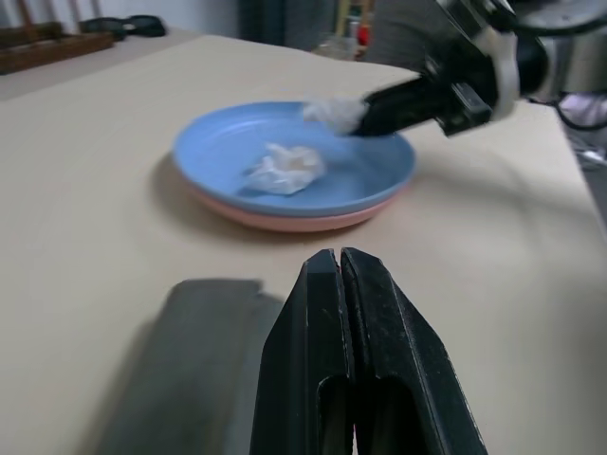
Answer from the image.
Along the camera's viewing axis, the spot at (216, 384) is 15 cm out.
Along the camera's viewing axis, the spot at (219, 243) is 26 cm out.
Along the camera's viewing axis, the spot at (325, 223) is 25 cm out.
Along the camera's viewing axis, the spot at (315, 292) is 7 cm out.
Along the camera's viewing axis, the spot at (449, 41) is 26 cm out.
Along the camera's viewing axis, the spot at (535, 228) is 31 cm out.
